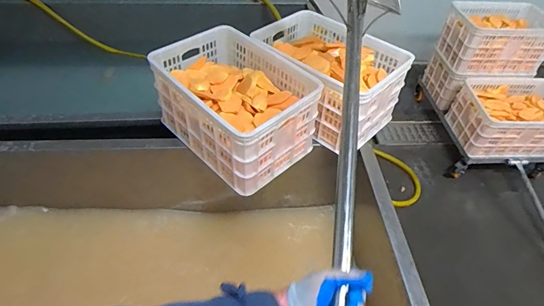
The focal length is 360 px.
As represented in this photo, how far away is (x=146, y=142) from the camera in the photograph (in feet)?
4.328

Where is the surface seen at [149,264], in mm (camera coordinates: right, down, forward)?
(-453, 415, 1345)

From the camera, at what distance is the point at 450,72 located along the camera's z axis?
2038mm

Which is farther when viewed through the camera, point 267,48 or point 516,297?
point 516,297

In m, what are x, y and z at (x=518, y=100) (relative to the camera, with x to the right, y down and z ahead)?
(1.282, -0.272, 1.887)

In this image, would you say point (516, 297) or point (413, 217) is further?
point (413, 217)

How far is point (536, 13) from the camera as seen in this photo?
2017 millimetres

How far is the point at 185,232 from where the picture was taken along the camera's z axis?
4.752 feet

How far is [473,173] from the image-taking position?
1.920 meters

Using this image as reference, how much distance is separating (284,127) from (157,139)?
0.517 meters

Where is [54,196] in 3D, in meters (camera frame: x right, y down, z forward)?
(-0.837, 0.168, 1.399)

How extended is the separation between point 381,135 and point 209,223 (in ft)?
3.943

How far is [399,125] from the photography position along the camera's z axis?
7.362 feet

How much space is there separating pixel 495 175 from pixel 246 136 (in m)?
1.527

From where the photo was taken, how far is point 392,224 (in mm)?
1107

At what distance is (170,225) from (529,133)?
1.737 m

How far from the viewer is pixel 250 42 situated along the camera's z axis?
1306 millimetres

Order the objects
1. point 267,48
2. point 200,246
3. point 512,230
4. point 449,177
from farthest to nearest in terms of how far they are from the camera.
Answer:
point 449,177
point 512,230
point 200,246
point 267,48

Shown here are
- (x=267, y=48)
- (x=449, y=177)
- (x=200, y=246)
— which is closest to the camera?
(x=267, y=48)

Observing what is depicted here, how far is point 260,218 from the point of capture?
1522 mm

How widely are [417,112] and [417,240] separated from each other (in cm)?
94.6

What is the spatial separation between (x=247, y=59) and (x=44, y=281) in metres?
1.070

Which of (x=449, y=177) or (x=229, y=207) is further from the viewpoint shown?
(x=449, y=177)
